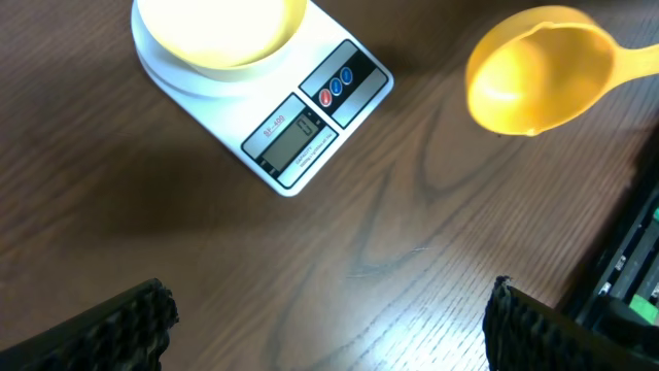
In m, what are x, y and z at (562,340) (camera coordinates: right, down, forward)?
(0.048, 0.032, 0.069)

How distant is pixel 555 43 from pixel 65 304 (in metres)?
0.376

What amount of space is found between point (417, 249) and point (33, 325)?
0.319m

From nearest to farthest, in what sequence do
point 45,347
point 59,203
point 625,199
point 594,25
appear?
point 45,347 < point 594,25 < point 59,203 < point 625,199

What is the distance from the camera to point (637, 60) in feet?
0.505

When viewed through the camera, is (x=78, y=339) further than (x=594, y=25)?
No

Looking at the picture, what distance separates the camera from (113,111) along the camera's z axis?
0.297m

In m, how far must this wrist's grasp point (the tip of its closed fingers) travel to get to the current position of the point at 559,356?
0.055

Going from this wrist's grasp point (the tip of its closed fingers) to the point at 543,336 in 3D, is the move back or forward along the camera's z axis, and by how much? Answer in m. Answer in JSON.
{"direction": "back", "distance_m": 0.021}

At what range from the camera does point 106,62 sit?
0.304 metres

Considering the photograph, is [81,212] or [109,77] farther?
[109,77]

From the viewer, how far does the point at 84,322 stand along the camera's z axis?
68mm

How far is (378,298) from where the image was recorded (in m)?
0.290

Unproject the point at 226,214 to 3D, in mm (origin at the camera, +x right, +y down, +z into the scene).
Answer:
(-92, 25, 290)

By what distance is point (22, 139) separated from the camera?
0.285 m

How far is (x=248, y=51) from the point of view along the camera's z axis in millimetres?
284

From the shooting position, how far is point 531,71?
0.566ft

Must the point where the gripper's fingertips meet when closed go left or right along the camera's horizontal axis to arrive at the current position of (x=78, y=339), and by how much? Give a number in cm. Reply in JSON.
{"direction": "left", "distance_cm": 4.8}

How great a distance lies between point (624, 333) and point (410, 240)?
0.602 ft

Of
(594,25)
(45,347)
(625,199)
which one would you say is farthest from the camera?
(625,199)

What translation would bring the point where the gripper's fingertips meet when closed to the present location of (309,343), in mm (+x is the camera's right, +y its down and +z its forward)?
(-18, 98, 183)

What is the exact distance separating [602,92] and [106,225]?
0.352m

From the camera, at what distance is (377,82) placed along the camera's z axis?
1.007ft

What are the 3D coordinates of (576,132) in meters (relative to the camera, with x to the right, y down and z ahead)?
(0.247, -0.054, 0.336)

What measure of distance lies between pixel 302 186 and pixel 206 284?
4.52 inches

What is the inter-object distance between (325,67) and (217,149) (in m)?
0.122

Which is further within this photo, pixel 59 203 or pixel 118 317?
pixel 59 203
